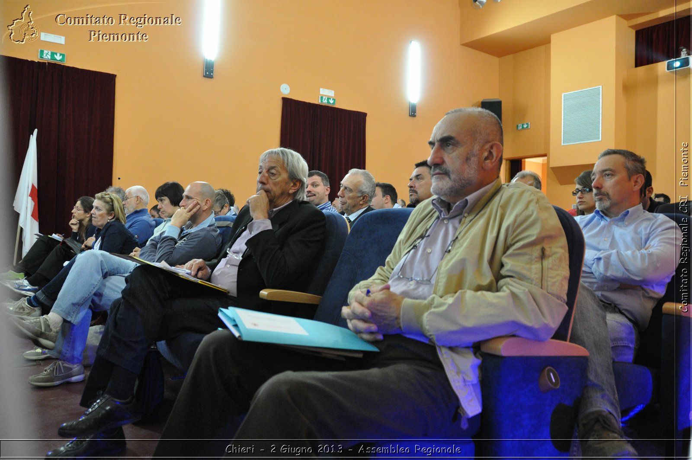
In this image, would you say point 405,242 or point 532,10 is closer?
point 405,242

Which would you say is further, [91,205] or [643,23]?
[643,23]

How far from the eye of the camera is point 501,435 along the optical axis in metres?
1.06

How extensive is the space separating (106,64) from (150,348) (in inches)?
220

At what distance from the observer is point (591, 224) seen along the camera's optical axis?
2275mm

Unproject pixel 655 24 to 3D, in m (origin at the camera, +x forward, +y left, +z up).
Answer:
(8.12, -5.06, 3.37)

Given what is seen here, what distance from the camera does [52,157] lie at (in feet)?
20.0

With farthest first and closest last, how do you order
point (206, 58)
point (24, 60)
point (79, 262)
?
point (206, 58) > point (24, 60) > point (79, 262)

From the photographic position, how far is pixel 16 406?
1.12 ft

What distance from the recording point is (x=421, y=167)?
373 cm

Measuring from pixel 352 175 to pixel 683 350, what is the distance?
300cm

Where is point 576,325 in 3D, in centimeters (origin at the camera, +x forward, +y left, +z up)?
(153, -71, -29)

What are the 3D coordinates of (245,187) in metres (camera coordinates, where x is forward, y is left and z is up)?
(7.38, 1.50, 0.63)

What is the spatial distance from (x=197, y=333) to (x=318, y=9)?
7.28m

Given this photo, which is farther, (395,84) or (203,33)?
(395,84)

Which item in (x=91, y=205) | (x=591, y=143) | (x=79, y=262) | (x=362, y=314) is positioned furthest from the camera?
(x=591, y=143)

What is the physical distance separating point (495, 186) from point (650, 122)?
8009mm

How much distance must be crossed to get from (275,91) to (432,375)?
7067mm

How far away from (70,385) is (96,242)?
1380 mm

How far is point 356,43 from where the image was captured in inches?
331

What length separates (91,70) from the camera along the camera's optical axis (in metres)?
6.25

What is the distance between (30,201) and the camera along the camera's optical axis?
560cm

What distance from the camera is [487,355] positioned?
111 centimetres
